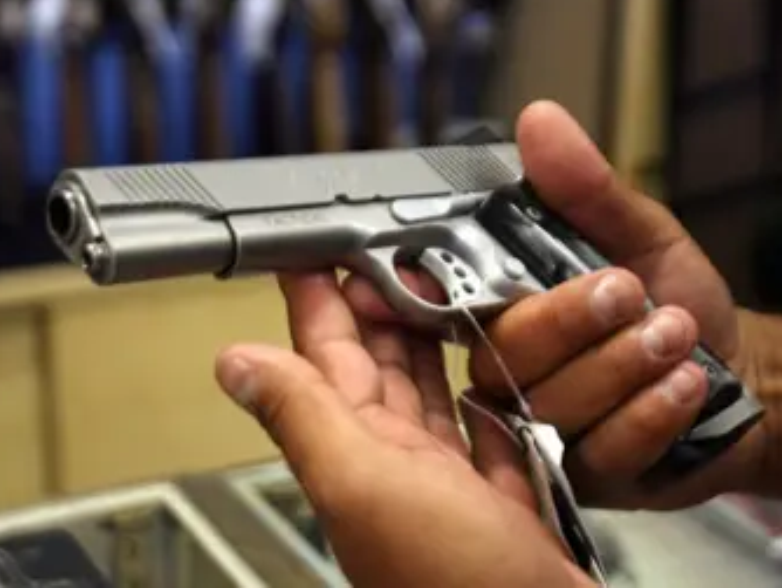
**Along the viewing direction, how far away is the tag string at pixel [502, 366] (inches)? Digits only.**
27.3

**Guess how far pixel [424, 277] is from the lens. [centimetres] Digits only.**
69.1

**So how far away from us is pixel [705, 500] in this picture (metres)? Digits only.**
0.768

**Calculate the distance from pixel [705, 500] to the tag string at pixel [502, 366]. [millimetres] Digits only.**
118

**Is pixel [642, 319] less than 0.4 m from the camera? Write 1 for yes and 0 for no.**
0

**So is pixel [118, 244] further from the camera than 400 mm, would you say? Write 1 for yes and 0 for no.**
1

